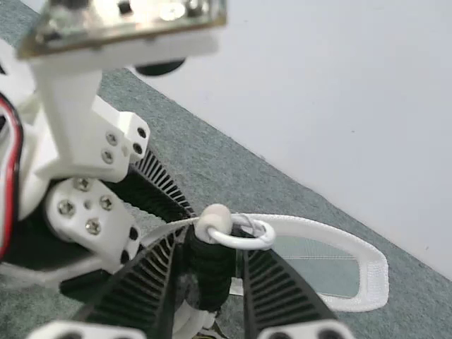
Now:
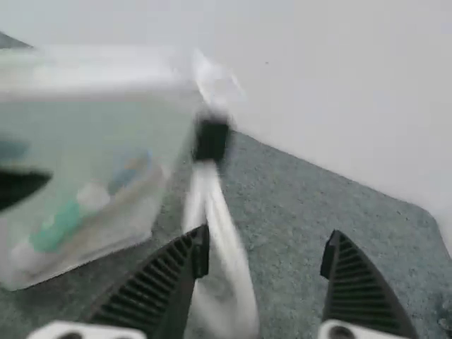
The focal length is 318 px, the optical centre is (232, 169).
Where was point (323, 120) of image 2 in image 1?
[401, 194]
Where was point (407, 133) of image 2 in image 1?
out of view
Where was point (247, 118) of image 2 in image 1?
[323, 178]
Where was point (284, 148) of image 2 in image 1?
[355, 214]
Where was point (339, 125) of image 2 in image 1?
[418, 202]
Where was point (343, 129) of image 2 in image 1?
[422, 208]
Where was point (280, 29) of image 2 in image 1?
[371, 103]
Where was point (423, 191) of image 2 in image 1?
out of view
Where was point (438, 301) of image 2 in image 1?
out of view
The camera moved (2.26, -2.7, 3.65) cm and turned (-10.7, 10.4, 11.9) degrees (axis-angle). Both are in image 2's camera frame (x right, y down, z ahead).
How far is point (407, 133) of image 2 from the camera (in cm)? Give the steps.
Same point in image 1: out of view, so can't triangulate
Estimated depth ≈ 52.5 cm
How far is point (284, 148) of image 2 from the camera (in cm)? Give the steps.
Same point in image 1: (355, 214)
Lens distortion: small
Corrected for the turn = (355, 214) rotated by (10.7, -10.4, -11.9) degrees = (293, 135)
Disparity in y = 135 − 148 = -13 px
Pixels from centre = 135 − 169 = -34 px
Depth = (focal length × move down − pixels from centre × move ahead) ÷ disparity = (318 × (-2.7) − (-34) × 3.65) ÷ (-13) = (-858.6 − (-124.1)) ÷ (-13) = -734.5 ÷ (-13) = 56.5 cm
